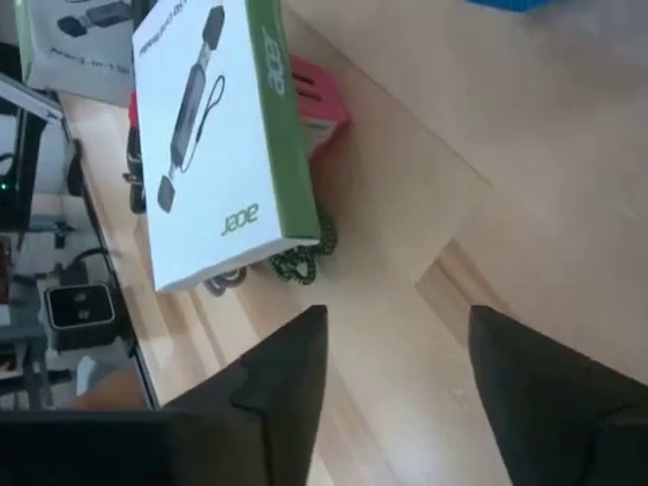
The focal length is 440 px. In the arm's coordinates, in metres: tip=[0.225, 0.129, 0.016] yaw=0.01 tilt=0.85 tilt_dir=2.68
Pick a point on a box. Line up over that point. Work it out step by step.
Box: pixel (231, 209)
Spot straight below the gripper: (477, 306)
Error right in the picture ≈ -0.059 m
Error up in the picture ≈ 0.031 m
Picture right, in the arm's axes = (cos(yaw), sin(yaw)) = (cos(0.01), sin(0.01)) = (1.000, 0.010)
Picture up, in the arm's axes = (-sin(yaw), cos(yaw)) = (-0.010, 1.000)
Move = error right × picture right + error up × picture up = -0.059 × (1.000, 0.010) + 0.031 × (-0.010, 1.000) = (-0.059, 0.030) m
New position = tip + move = (0.225, 0.129) + (-0.059, 0.030) = (0.166, 0.159) m
Distance to move = √((-0.059)² + 0.030²) = 0.066 m
Already lined up (within 0.02 m)? 0.066 ≥ 0.02, so no
